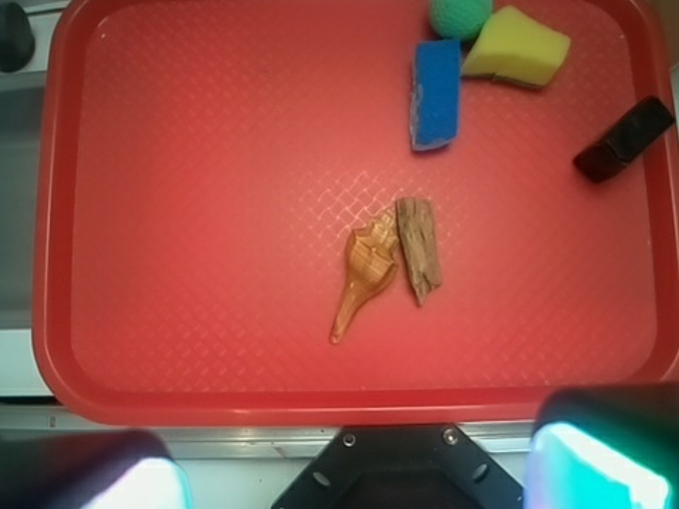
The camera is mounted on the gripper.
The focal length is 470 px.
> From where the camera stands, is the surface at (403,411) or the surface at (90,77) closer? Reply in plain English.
The surface at (403,411) is nearer the lens.
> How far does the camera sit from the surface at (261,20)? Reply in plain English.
Roughly 33.1cm from the viewpoint.
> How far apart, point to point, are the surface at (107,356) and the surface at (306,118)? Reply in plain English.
Best guess: 20.0cm.
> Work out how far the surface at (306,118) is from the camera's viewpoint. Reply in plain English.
Looks like 31.8cm.
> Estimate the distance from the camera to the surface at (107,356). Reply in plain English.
It's roughly 29.6cm from the lens.
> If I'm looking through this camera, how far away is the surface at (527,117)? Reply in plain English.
The surface at (527,117) sits about 31.3cm away.
